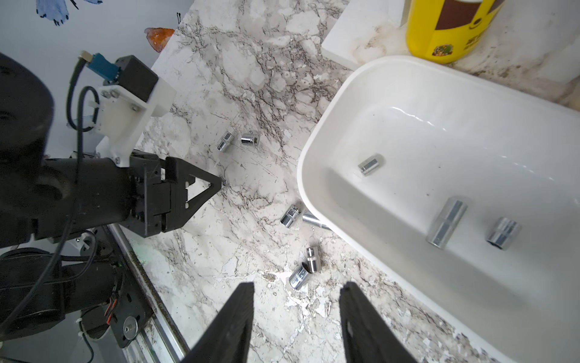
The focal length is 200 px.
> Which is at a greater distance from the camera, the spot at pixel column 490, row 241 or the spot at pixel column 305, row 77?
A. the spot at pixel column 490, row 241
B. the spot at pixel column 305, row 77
B
